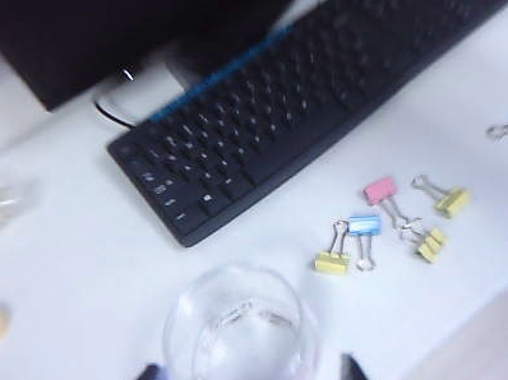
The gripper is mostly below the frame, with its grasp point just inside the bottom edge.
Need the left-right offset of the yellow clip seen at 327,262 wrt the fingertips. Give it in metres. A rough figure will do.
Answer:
0.02 m right, approximately.
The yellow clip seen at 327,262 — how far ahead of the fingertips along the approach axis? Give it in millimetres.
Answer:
It's 303 mm.
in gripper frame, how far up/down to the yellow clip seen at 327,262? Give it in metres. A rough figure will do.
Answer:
Move 0.23 m down.
